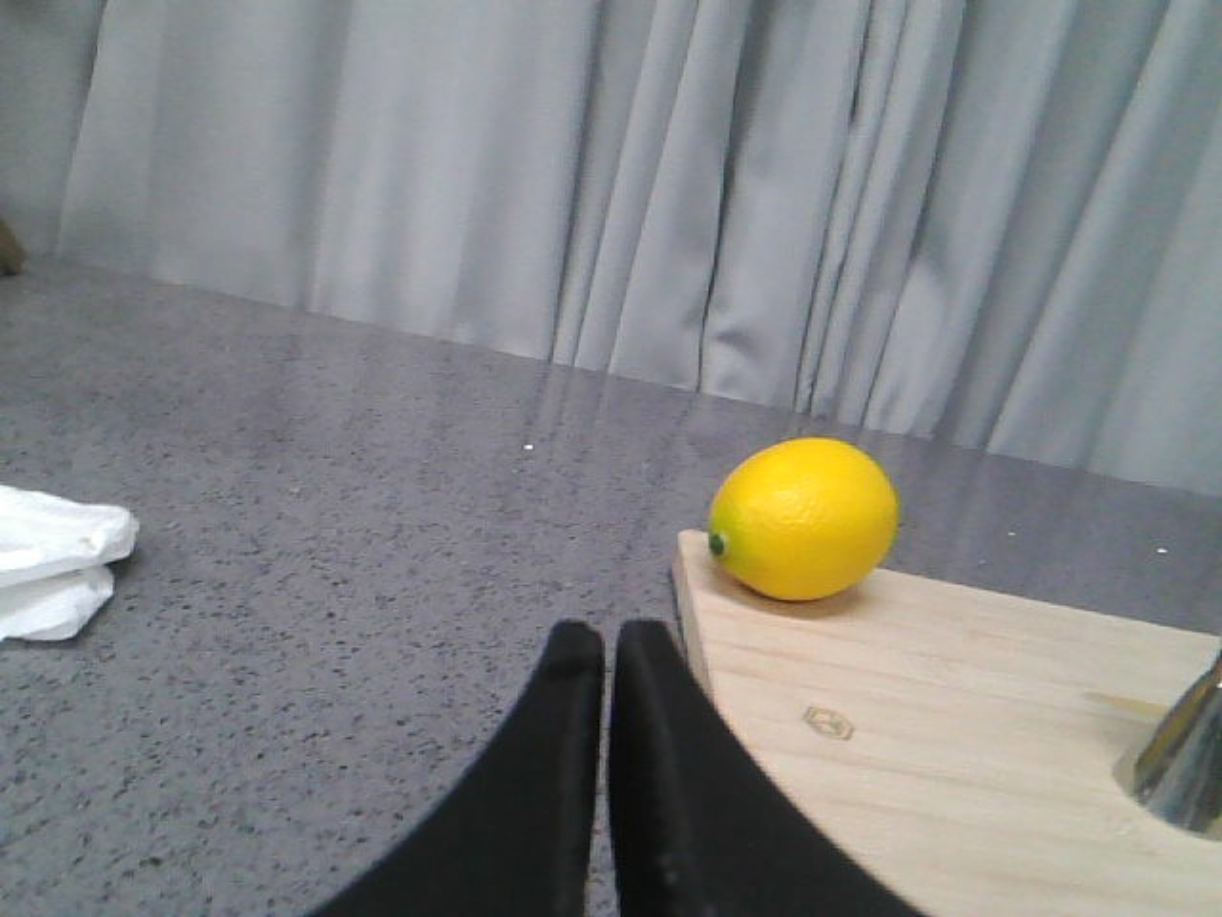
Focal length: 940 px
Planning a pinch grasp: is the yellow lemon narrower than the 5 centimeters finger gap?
no

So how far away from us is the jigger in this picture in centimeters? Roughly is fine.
32

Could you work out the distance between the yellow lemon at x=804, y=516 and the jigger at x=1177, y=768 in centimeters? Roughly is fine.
15

